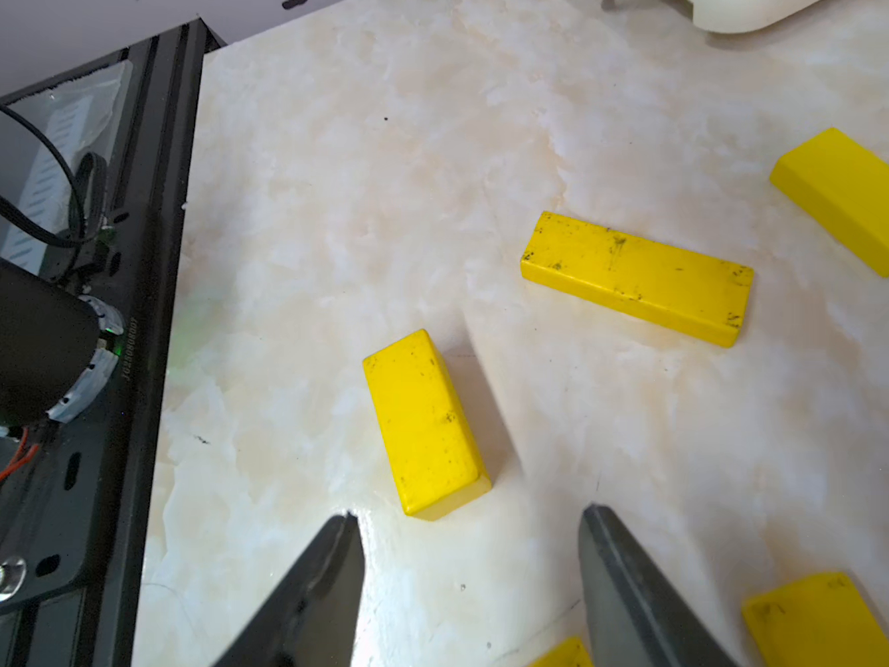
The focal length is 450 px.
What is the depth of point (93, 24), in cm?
39.5
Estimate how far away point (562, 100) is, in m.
0.264
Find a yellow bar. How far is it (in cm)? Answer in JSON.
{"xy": [435, 460], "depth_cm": 15.5}
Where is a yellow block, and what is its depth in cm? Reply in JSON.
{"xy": [868, 205], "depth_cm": 18.0}
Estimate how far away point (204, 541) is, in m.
0.187
